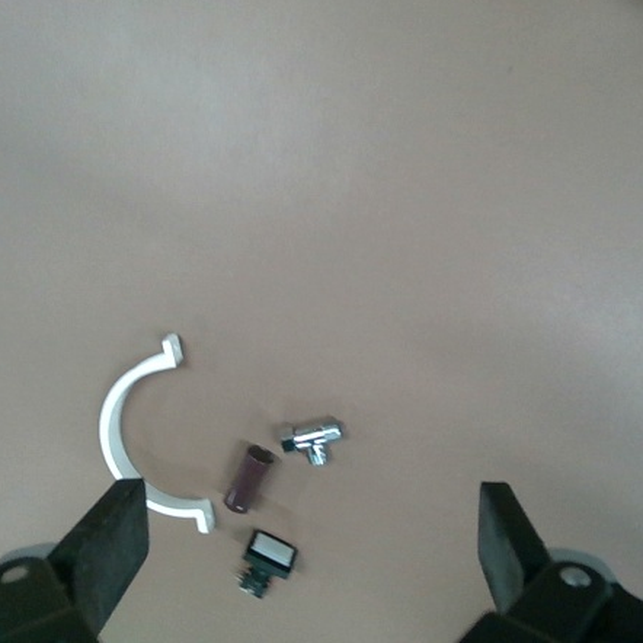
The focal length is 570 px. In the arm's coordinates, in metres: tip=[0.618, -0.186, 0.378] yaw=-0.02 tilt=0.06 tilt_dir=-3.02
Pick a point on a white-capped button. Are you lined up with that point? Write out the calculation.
White-capped button: at (265, 559)
Going straight down, the gripper lands at: (360, 326)
Error right in the picture ≈ -0.097 m
Error up in the picture ≈ -0.226 m
Picture right, in the arm's axes = (cos(yaw), sin(yaw)) = (cos(-0.02), sin(-0.02)) = (1.000, -0.020)
Picture up, in the arm's axes = (-sin(yaw), cos(yaw)) = (0.020, 1.000)
Move = error right * picture right + error up * picture up = -0.097 * (1.000, -0.020) + (-0.226) * (0.020, 1.000) = (-0.102, -0.224) m
New position = tip + move = (0.618, -0.186) + (-0.102, -0.224) = (0.516, -0.410) m
Distance to move = sqrt((-0.102)^2 + (-0.224)^2) = 0.246 m
Lined up (within 0.02 m)? 0.246 >= 0.02, so no
